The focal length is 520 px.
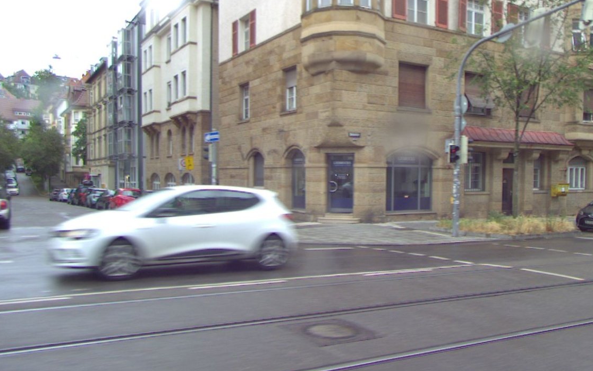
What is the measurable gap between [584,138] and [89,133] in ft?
196

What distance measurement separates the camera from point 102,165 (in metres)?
59.2

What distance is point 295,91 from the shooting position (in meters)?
21.1

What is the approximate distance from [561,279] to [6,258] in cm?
940

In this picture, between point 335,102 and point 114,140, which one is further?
point 114,140

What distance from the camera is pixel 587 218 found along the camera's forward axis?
20.5m

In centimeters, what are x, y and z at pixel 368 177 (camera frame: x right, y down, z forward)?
(272, -28, 1972)

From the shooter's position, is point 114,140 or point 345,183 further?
point 114,140

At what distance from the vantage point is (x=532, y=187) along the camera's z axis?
24715mm

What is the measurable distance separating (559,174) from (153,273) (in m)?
23.1

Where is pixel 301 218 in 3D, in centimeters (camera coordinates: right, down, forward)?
(9, 57, 954)

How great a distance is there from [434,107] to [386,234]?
8117 millimetres

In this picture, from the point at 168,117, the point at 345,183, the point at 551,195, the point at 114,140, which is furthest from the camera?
the point at 114,140

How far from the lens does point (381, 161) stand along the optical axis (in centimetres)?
1997

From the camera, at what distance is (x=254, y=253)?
9.33m

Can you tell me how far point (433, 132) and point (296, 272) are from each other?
13.8 meters

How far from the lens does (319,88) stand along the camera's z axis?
19.6 metres

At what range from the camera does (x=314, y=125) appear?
19834mm

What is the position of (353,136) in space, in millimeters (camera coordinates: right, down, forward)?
(2120, -1744, 19405)

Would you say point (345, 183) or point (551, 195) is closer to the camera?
point (345, 183)

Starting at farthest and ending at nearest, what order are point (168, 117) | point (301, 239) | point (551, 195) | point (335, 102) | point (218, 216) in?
1. point (168, 117)
2. point (551, 195)
3. point (335, 102)
4. point (301, 239)
5. point (218, 216)

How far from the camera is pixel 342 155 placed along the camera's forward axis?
2032 cm

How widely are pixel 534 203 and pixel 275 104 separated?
1325cm
